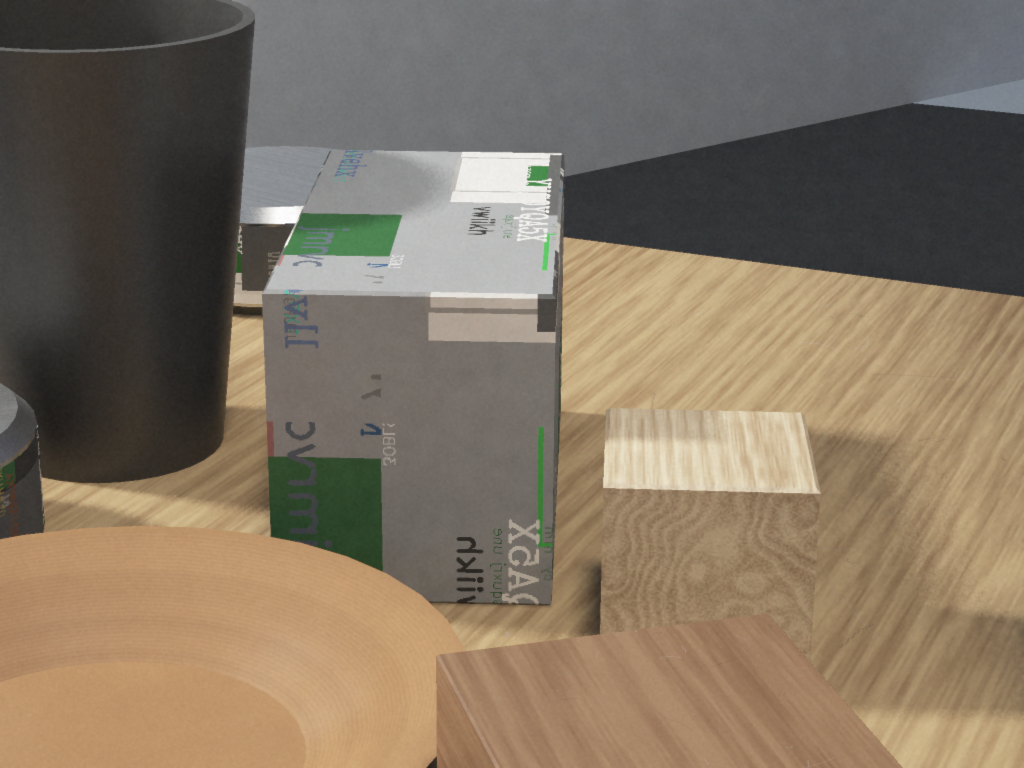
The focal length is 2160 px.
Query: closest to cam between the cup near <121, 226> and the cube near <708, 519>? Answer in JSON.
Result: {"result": "cube"}
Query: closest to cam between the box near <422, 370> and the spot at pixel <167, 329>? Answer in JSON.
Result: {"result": "box near <422, 370>"}
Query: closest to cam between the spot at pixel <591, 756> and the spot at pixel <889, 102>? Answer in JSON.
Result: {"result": "spot at pixel <591, 756>"}
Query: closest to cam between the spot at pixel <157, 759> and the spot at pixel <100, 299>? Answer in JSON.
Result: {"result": "spot at pixel <157, 759>"}
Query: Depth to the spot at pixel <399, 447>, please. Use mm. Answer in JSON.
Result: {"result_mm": 474}
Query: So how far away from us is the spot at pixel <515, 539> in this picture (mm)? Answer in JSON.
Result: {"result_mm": 481}
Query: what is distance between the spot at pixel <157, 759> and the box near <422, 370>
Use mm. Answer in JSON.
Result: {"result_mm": 104}
